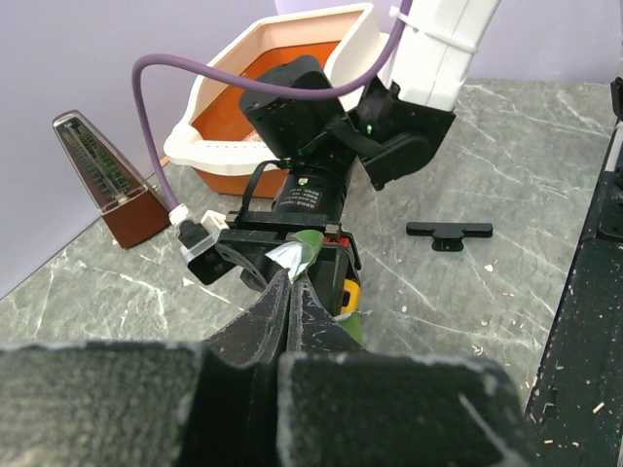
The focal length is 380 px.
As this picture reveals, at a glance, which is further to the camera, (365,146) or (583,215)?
(583,215)

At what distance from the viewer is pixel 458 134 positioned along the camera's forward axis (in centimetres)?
60.1

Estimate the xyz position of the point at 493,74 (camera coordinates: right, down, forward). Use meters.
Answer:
(0.351, -0.310, 0.724)

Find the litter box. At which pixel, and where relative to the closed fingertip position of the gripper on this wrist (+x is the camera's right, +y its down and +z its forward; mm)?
[216, 148], offset (-125, -141, 385)

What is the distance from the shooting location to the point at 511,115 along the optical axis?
0.602 m

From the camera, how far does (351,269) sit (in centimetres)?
28.3

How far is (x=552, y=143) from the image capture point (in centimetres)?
53.4

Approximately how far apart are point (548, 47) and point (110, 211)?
768 mm

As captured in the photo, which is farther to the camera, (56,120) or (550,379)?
(56,120)

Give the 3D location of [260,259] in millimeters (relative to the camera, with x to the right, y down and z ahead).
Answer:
(-36, 17, 273)

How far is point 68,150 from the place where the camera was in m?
0.523

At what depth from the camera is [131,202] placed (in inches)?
22.64

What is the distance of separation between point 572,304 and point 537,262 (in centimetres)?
5.7

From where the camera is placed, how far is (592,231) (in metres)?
0.420

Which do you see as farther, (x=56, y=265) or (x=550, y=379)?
(x=56, y=265)

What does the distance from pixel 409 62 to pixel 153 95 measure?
2.045ft

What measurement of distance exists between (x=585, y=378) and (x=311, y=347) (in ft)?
1.162

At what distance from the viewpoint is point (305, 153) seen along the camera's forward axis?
12.08 inches
